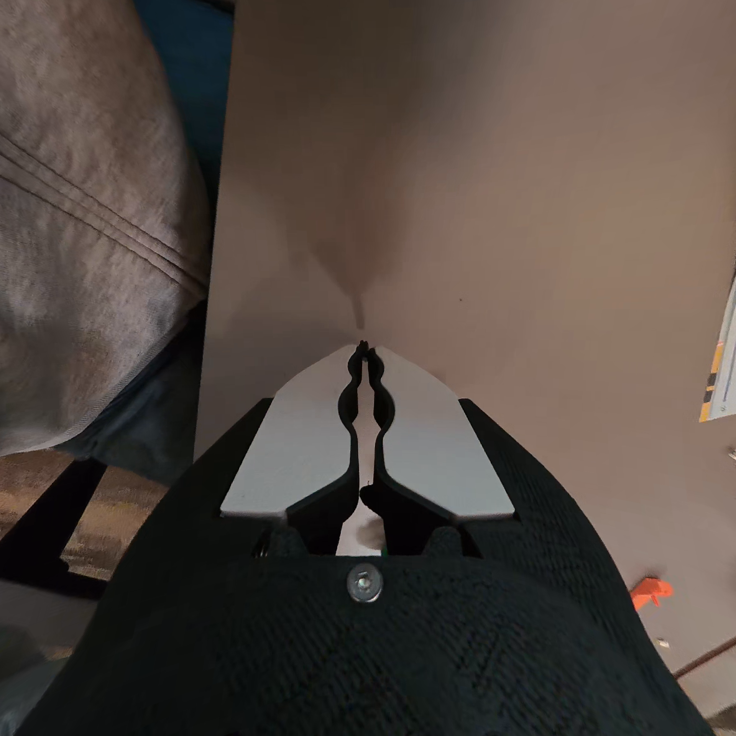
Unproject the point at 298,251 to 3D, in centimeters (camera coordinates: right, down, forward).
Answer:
(-3.1, -5.3, 14.0)

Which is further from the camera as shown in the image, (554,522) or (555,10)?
(555,10)

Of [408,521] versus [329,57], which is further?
[329,57]

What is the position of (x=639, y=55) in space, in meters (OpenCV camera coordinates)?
(0.101, -0.115, 0.114)

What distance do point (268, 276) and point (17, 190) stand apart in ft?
0.31

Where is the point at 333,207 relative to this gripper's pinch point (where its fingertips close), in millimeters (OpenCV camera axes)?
(-14, -61, -12)

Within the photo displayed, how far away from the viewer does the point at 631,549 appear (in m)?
0.26

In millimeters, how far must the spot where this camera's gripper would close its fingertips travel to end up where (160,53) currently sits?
245

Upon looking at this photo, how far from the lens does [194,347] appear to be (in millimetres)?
301

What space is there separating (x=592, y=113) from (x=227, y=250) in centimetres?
16.0

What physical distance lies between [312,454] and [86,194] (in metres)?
0.17

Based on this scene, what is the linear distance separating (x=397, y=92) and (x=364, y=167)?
27 mm

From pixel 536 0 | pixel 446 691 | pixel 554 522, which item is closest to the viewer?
pixel 446 691

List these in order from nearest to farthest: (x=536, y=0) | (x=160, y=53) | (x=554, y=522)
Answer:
(x=554, y=522) → (x=536, y=0) → (x=160, y=53)

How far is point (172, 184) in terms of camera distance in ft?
0.57

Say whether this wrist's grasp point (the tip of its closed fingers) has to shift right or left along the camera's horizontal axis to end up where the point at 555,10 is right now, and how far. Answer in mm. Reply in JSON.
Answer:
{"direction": "right", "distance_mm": 66}

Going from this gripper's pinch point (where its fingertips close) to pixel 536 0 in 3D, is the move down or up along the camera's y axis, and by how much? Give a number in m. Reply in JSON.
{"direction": "up", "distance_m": 0.118}

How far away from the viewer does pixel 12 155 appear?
11.3 cm

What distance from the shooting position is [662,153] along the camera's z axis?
0.13 metres

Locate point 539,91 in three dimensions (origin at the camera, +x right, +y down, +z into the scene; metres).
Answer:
(0.066, -0.106, 0.118)

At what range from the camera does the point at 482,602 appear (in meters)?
0.05

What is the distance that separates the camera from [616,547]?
256 mm

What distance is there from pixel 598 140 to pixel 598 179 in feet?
0.05

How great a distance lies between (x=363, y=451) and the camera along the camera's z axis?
19.6cm

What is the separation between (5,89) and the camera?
10.5 cm

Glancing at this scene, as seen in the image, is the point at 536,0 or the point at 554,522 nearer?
the point at 554,522

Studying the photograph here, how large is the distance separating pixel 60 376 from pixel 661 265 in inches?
12.74
